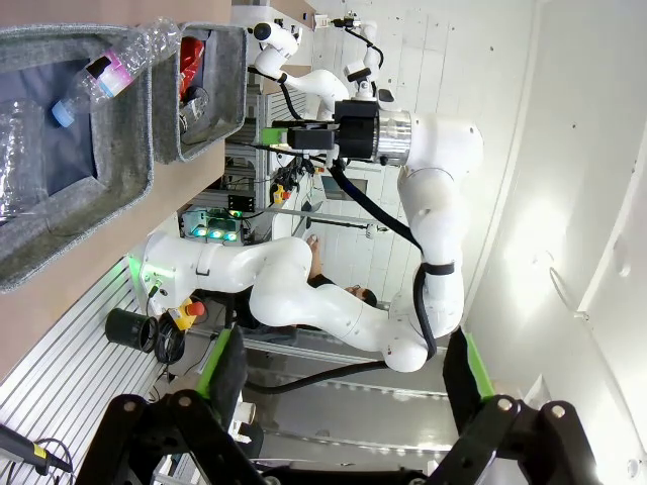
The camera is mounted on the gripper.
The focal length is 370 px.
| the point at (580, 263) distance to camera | 76.5 inches |
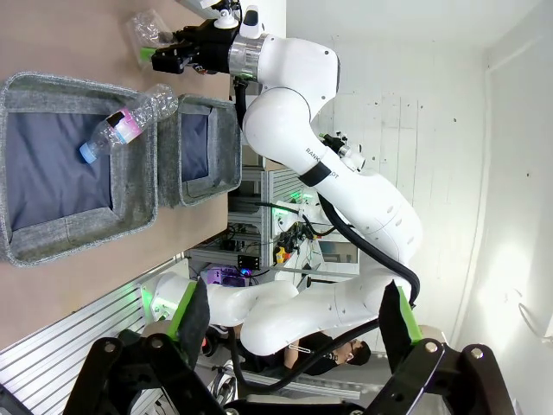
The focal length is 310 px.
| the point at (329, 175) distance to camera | 18.1 inches |
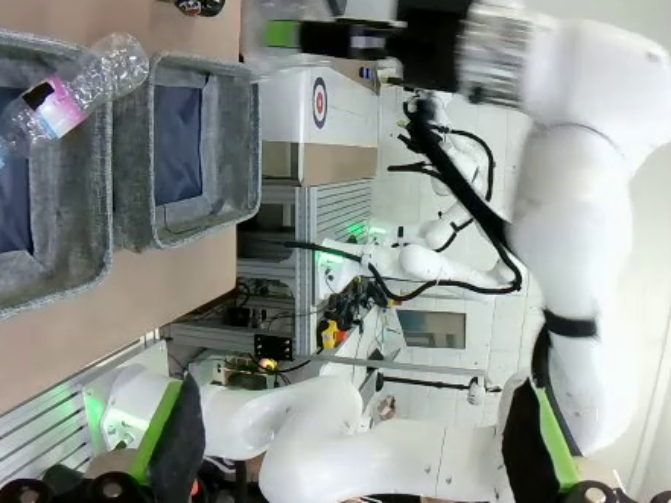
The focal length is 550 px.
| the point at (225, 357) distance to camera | 96.8 inches |
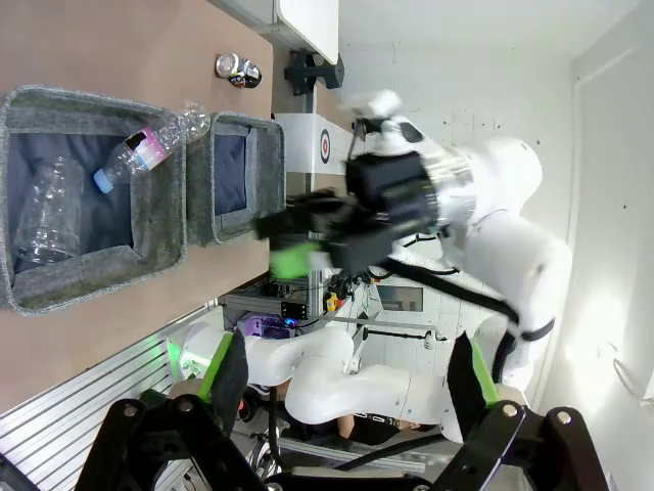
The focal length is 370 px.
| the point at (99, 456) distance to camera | 2.9 inches |
